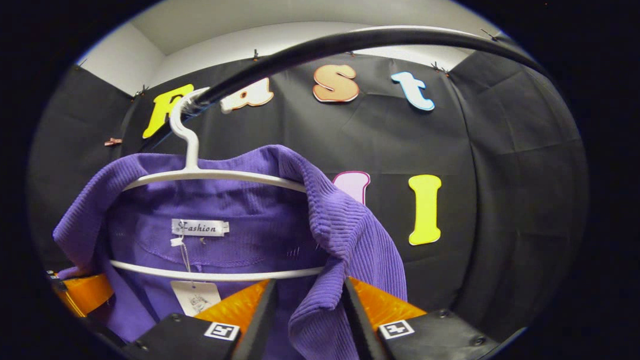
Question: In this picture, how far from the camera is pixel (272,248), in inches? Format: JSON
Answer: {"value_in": 6.2}

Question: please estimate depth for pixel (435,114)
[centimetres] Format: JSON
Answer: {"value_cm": 75.0}

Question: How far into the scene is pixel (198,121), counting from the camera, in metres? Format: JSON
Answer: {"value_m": 0.667}

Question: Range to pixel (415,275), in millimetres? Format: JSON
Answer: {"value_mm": 597}

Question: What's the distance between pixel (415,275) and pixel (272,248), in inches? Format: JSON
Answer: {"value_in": 27.9}

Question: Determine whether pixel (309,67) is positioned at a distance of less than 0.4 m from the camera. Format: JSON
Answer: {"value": false}

